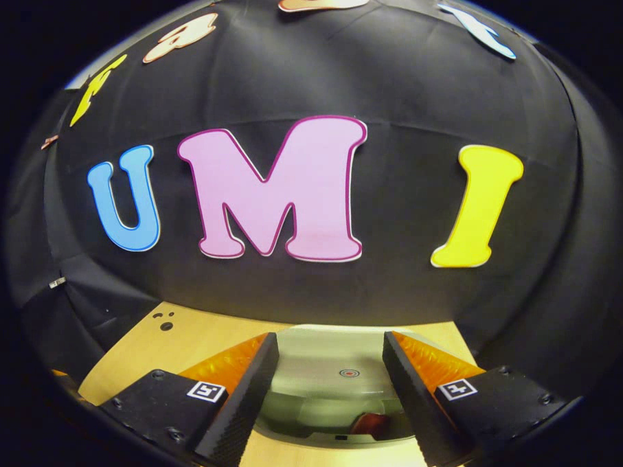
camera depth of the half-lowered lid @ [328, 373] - 5.0 in.
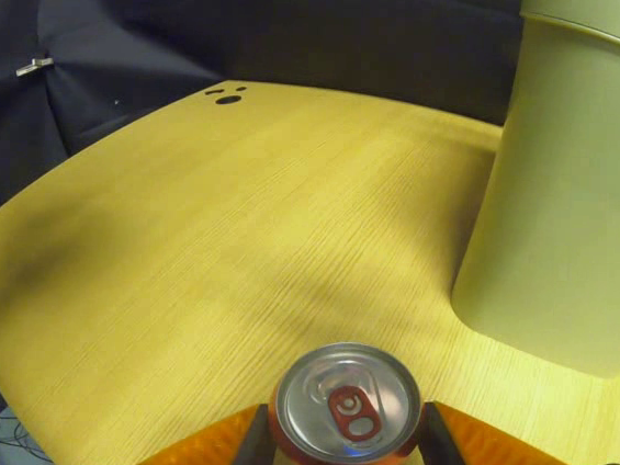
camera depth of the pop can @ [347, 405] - 4.5 in.
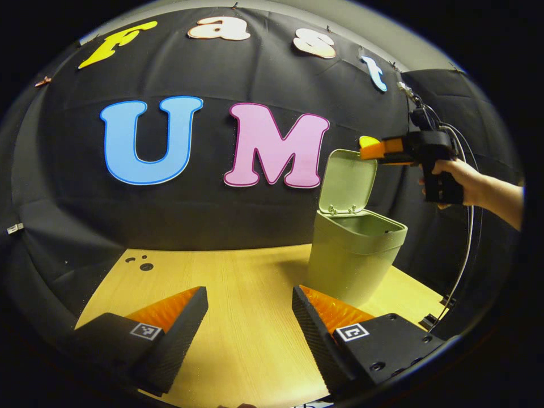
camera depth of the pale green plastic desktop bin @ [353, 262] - 13.6 in.
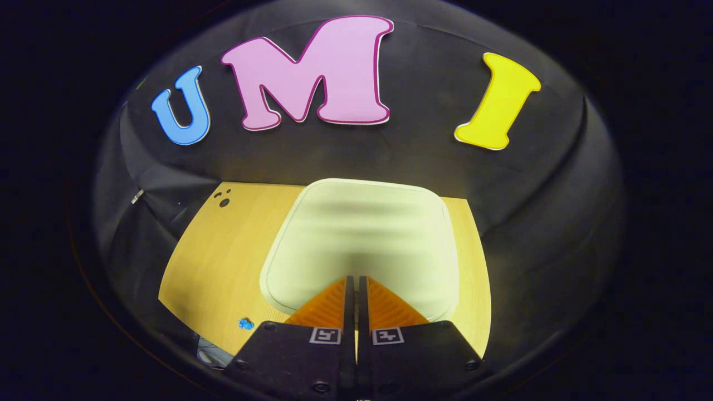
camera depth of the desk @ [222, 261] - 17.3 in.
